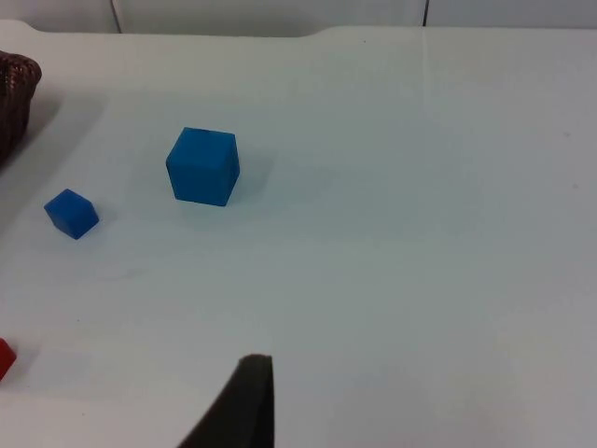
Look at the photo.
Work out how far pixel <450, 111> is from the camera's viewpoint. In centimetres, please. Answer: 61.3 centimetres
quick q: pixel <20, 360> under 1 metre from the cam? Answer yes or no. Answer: yes
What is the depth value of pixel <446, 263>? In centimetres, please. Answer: 48.2 centimetres
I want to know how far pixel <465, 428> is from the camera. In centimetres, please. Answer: 39.0 centimetres
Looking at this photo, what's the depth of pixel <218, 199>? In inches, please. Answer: 20.8 inches
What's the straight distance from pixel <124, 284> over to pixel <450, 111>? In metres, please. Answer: 0.380 metres
